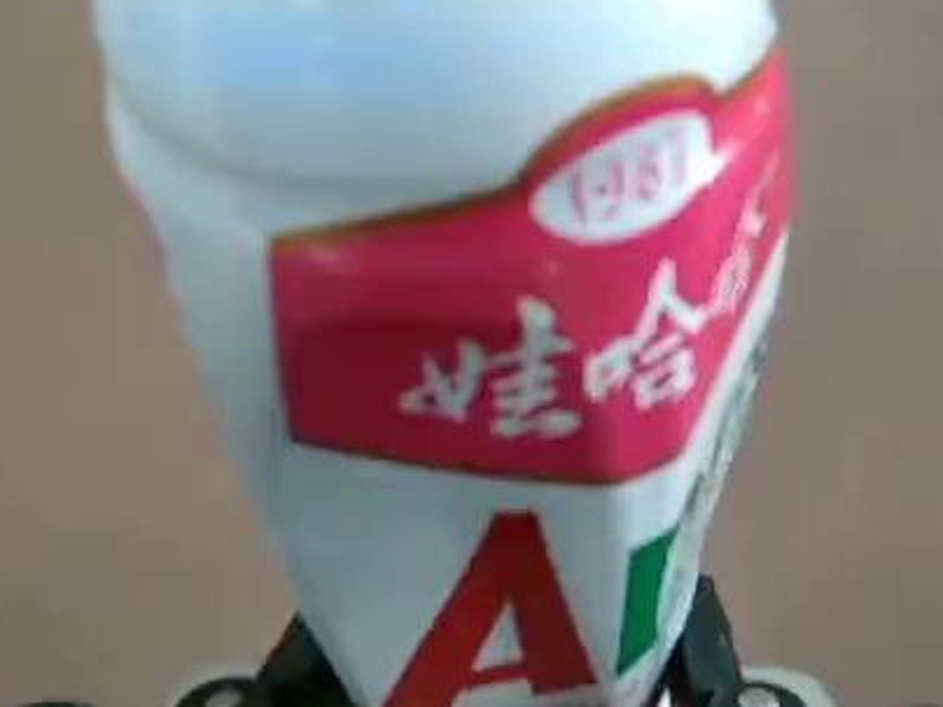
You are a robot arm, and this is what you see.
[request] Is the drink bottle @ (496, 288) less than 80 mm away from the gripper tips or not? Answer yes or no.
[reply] No.
